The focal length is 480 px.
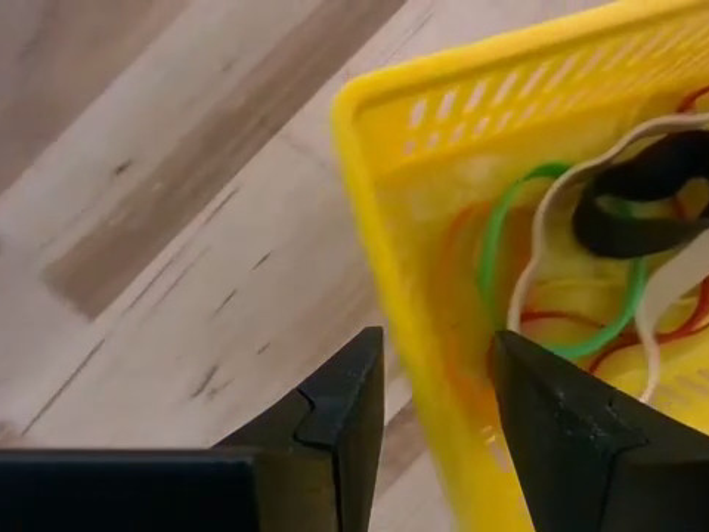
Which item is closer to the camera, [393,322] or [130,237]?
[393,322]

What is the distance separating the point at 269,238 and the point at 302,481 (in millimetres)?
113

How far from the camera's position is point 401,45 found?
0.149 meters

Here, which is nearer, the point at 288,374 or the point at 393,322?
the point at 393,322

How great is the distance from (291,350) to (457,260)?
0.060 metres

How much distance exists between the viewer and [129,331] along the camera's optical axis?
0.506 feet

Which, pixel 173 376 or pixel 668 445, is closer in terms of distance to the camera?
pixel 668 445

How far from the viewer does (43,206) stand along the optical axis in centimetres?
15.1

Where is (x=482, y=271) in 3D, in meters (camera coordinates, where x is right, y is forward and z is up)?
(0.040, 0.148, -0.002)

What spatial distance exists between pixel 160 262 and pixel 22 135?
5.4 cm

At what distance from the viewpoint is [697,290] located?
149 millimetres

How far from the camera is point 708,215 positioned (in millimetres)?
134

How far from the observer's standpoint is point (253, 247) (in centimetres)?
15.3

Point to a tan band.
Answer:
(541,225)

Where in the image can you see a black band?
(662, 192)

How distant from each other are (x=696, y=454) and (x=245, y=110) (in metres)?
0.141

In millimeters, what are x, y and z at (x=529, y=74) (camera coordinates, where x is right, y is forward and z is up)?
(39, 104, 43)

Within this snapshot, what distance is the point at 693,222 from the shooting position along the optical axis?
0.126 metres

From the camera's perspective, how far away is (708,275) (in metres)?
0.147
